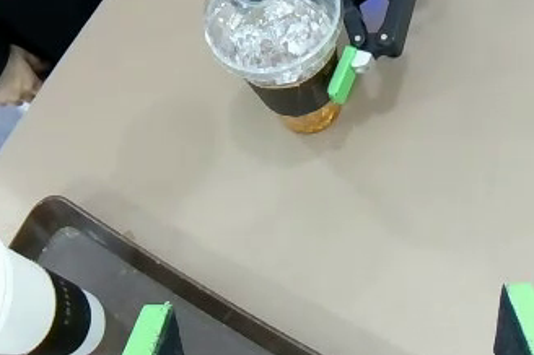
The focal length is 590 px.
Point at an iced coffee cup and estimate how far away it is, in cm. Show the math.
Location: (274, 5)
Endpoints: (207, 40), (335, 42)
Size in pixels = √((335 - 207)² + (42 - 40)²) = 128 px
Actual size ≈ 8.2 cm
Distance from the camera = focal length × actual size / size in pixels = 590 × 8.2 / 128 = 37.8 cm
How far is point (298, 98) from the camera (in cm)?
42.4
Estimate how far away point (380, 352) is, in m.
0.419
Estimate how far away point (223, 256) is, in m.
0.480
